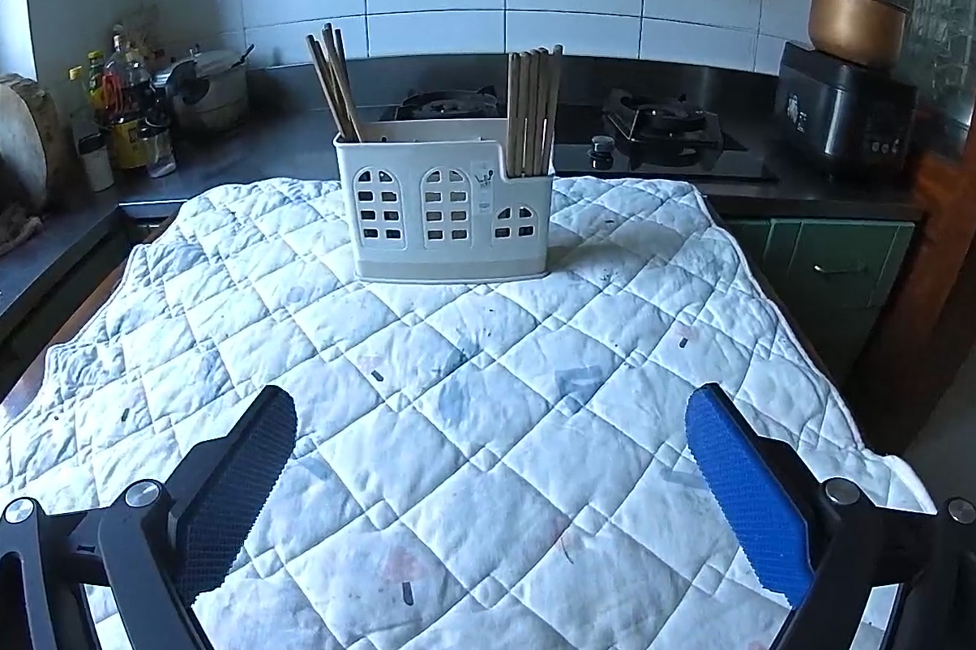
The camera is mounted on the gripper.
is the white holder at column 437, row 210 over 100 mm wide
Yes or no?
Yes.

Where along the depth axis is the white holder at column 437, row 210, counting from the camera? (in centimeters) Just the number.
44.6

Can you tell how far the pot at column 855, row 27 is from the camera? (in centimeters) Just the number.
68.1

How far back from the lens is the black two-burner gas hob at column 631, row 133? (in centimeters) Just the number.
89.9

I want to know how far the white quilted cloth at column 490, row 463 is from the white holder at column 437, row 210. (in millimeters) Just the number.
229

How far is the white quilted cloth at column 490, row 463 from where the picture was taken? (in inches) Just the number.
12.1

